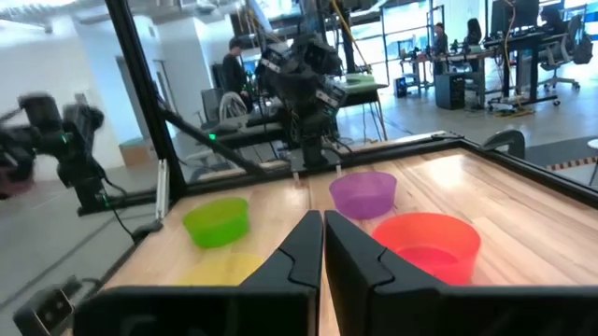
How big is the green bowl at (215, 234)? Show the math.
True size ≈ 10.1 cm
Edges: (190, 234), (247, 212)
Size in the image = √((247 − 190)² + (234 − 212)²) = 61 px
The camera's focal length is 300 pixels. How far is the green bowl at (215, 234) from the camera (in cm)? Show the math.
Distance from the camera = focal length × true size ÷ size in the image = 300 × 10.1 ÷ 61 = 49.7 cm
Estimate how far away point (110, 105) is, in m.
4.854
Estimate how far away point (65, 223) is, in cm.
288.9
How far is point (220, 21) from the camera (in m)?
5.056
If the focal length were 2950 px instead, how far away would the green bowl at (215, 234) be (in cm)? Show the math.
Distance from the camera = focal length × true size ÷ size in the image = 2950 × 10.1 ÷ 61 = 488.4 cm
